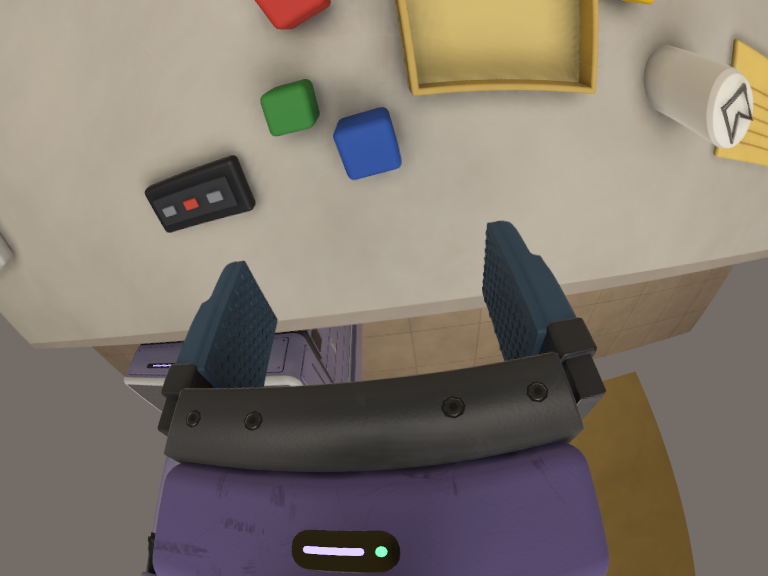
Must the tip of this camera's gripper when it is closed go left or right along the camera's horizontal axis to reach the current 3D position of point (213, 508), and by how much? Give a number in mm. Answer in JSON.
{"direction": "left", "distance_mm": 28}

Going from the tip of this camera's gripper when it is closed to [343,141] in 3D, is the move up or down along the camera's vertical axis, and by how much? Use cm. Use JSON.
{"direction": "up", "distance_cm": 14.0}

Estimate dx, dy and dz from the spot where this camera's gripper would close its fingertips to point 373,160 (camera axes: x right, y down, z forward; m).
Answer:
(-0.004, -0.125, 0.180)

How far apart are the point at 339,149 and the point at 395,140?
5.7 cm

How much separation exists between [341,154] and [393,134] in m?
0.056

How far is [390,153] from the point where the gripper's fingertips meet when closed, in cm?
21.8

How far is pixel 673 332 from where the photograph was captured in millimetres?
2366

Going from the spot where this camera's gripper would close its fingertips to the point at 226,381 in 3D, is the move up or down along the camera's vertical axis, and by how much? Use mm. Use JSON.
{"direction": "down", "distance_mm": 36}

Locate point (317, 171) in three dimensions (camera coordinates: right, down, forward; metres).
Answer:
(-0.083, -0.145, 0.378)

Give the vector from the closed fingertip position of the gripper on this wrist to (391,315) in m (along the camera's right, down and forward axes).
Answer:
(0.020, 0.054, 0.444)

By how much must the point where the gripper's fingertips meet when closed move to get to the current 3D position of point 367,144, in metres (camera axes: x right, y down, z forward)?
(-0.010, -0.137, 0.167)

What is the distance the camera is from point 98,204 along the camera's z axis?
0.370 m

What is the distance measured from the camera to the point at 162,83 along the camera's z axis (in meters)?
0.269

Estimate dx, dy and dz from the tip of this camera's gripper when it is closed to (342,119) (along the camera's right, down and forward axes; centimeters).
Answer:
(-3.9, -17.9, 18.7)

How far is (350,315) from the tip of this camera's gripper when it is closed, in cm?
44.8

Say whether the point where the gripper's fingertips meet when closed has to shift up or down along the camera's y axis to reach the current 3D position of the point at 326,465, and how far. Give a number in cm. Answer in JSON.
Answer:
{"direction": "down", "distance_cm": 3.9}

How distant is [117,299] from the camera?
0.527 meters

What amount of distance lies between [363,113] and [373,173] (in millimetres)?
70

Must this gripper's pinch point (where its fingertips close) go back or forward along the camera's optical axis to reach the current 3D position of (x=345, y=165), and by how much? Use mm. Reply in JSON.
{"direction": "forward", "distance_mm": 184}

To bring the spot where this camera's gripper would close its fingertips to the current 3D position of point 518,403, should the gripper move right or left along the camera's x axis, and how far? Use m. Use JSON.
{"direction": "right", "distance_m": 0.033}
